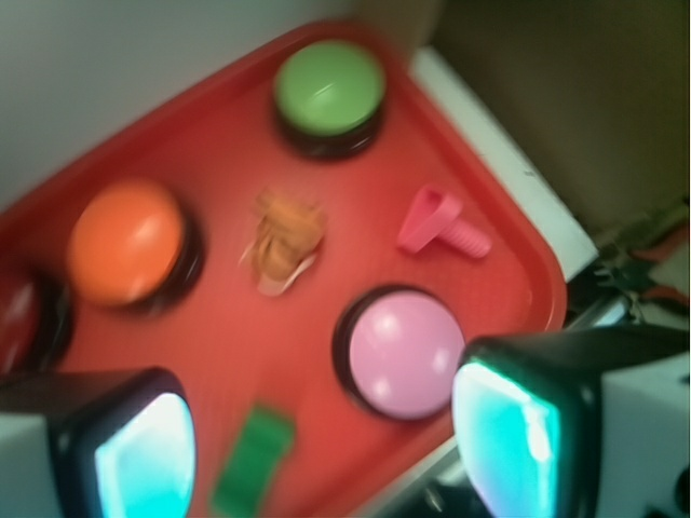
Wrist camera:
In three-dimensional space, how far apart are the surface at (228, 392) and the surface at (585, 254)? No need to be exact.
Approx. 11 in.
Say how far the surface at (387, 241) is from the surface at (228, 245). No need to be exact.
Approx. 5 in.
Guess how far the surface at (585, 254) is from the lens. No need to be exact.
Approx. 10 in.
What is the distance between the camera and the surface at (228, 392)? No need to be exact.
Approx. 10 in.
Estimate the distance that separates the surface at (274, 405) and the surface at (365, 200). No need to be exact.
Approx. 6 in.
So how far away from us is the surface at (274, 405) in this picture? No need to be exact.
Approx. 10 in.
Looking at this photo, what's the depth of the surface at (365, 200)? No need to be exact.
Approx. 11 in.
How far away from the viewer does the surface at (387, 241) sit? No need to be exact.
Approx. 10 in.
